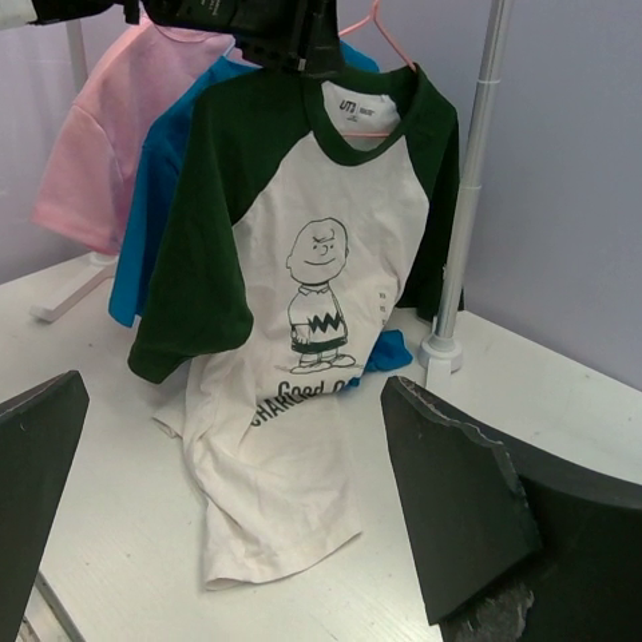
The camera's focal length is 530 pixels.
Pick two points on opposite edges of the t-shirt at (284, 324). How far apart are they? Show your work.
Real size ~ 53.3 cm
Edge pixels: (215, 587), (352, 69)
Size in the image = sqrt((352 - 215)**2 + (587 - 69)**2) = 536 px
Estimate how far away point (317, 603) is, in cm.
46.7
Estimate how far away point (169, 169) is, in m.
0.550
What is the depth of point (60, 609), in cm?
46.0
